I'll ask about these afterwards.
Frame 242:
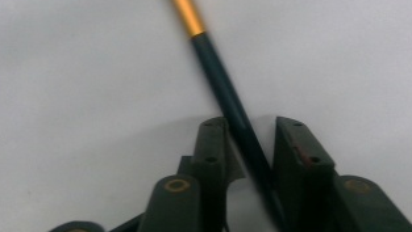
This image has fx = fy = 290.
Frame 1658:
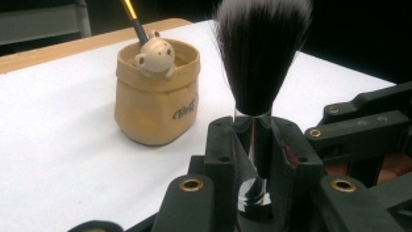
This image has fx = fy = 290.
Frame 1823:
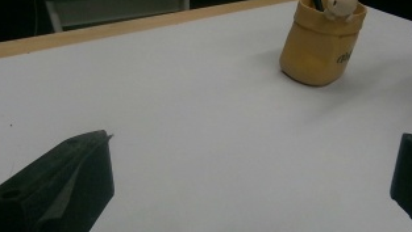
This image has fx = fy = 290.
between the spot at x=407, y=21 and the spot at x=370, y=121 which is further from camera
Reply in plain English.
The spot at x=407, y=21, by depth.

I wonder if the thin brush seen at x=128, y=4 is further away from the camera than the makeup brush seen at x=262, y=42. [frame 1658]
yes

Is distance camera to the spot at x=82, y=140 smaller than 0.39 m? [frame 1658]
yes

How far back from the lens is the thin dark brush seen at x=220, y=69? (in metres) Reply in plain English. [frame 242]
I'd estimate 0.107 m.

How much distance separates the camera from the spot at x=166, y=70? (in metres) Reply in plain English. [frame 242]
Roughly 0.110 m from the viewpoint.

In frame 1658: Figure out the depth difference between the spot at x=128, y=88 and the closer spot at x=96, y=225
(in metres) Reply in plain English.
Looks like 0.192 m.

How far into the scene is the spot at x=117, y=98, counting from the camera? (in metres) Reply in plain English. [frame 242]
I'd estimate 0.111 m.

